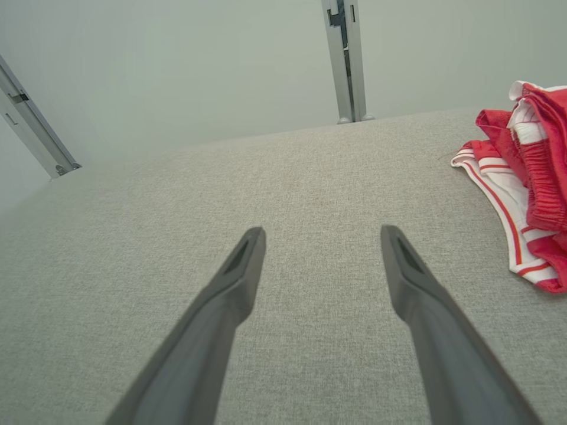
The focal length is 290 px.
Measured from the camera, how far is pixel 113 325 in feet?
0.832

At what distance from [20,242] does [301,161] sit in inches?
15.36

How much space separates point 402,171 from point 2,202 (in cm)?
105.4

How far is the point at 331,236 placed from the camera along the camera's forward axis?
25.5 cm

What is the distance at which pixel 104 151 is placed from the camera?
107.3 centimetres

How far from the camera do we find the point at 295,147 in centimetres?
41.7

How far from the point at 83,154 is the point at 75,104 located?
0.641 ft

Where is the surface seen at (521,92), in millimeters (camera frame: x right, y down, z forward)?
(208, -106, 232)

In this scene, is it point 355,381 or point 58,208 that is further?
point 58,208

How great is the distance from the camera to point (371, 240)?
0.240 meters

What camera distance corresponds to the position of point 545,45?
594 millimetres

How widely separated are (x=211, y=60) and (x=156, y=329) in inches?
30.04

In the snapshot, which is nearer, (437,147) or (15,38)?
(437,147)

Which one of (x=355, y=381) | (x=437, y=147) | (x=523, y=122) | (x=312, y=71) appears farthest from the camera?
(x=312, y=71)

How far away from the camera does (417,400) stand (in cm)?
15.6

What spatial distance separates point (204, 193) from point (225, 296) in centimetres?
30.4

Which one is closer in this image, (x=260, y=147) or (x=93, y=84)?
(x=260, y=147)

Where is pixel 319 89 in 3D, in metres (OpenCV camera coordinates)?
(0.097, -0.337, 0.786)

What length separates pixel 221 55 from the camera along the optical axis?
788 millimetres

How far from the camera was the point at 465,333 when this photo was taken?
0.062m

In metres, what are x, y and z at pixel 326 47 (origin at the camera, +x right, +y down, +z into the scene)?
(0.109, -0.417, 0.720)

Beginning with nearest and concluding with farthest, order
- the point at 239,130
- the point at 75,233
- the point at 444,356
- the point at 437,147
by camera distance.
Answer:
the point at 444,356
the point at 437,147
the point at 75,233
the point at 239,130

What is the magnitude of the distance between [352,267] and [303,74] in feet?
2.243
